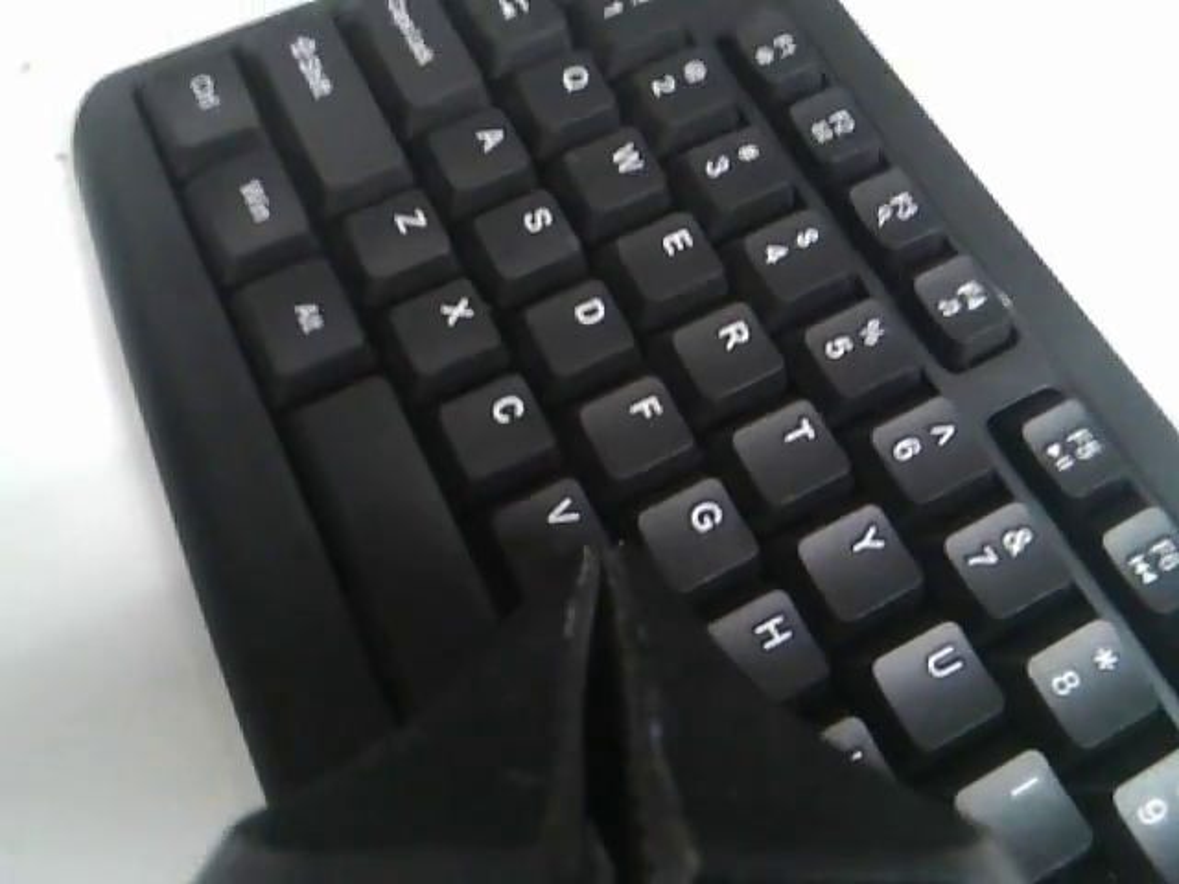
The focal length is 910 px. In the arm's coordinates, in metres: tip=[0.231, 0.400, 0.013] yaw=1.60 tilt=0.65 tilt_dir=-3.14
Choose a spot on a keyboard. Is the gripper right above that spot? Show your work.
Keyboard: at (489, 284)
Where the gripper would land: (596, 662)
Error right in the picture ≈ -0.018 m
Error up in the picture ≈ 0.060 m
Picture right, in the arm's axes = (cos(yaw), sin(yaw)) = (cos(1.60), sin(1.60)) = (-0.029, 1.000)
Picture up, in the arm's axes = (-sin(yaw), cos(yaw)) = (-1.000, -0.029)
Move = error right × picture right + error up × picture up = -0.018 × (-0.029, 1.000) + 0.060 × (-1.000, -0.029) = (-0.059, -0.020) m
Goal = tip + move = (0.231, 0.400) + (-0.059, -0.020) = (0.172, 0.380) m
Distance to move = √((-0.059)² + (-0.020)²) = 0.062 m
Lined up (within 0.02 m)? 0.062 ≥ 0.02, so no
